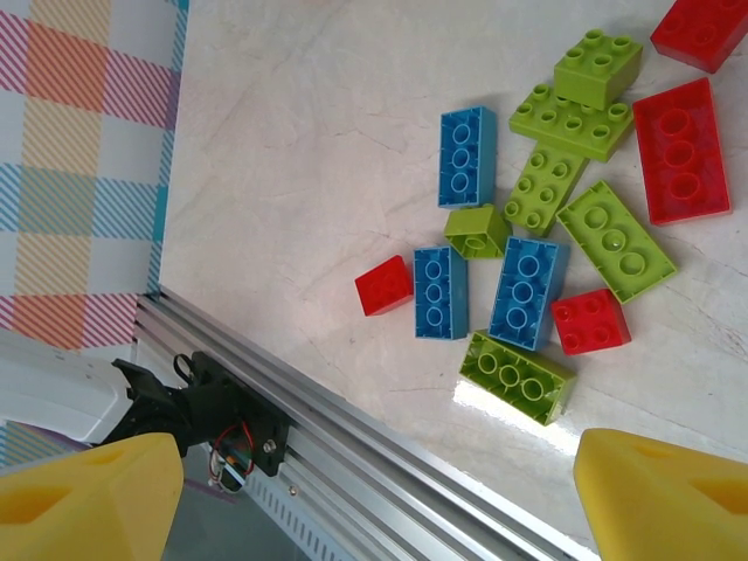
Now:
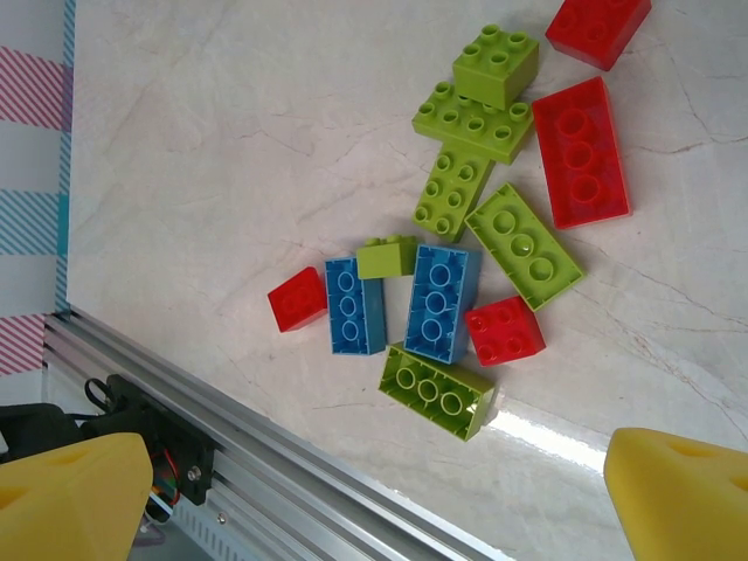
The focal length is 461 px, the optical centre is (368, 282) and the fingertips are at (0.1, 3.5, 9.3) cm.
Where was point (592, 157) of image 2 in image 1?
[693, 156]
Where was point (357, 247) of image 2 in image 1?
[443, 239]
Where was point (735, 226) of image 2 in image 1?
out of view
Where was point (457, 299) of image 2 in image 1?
[544, 290]
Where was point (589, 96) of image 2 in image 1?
[694, 97]
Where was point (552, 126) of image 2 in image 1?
[652, 126]
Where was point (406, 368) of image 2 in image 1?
[488, 354]
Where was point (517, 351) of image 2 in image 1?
[603, 340]
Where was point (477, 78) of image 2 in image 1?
[578, 80]
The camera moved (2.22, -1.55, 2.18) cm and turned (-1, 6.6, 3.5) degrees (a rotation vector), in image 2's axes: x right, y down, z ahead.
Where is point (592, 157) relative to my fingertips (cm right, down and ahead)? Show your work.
Match in image 1: (693, 156)
Lens distortion: small, but the shift is too small to rely on once the turn is undone
Estimated depth ≈ 21.0 cm
Right of the camera = (x - centre x) * depth / focal length = (592 - 368) * 21.0 / 461 = 10.2 cm
Down from the camera = (y - centre y) * depth / focal length = (157 - 282) * 21.0 / 461 = -5.7 cm
Offset = (right, down, depth) - fingertips = (10.2, -5.7, 21.0) - (0.1, 3.5, 9.3) = (10.1, -9.2, 11.7) cm
Between the fingers? no
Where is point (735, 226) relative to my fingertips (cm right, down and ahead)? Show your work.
Match in image 1: out of view, so can't triangulate
Estimated depth ≈ 19.7 cm
Right of the camera ≈ 15.9 cm
Down from the camera ≈ -2.4 cm
Offset = (right, down, depth) - fingertips = (15.9, -2.4, 19.7) - (0.1, 3.5, 9.3) = (15.8, -5.9, 10.4) cm
Between the fingers? no
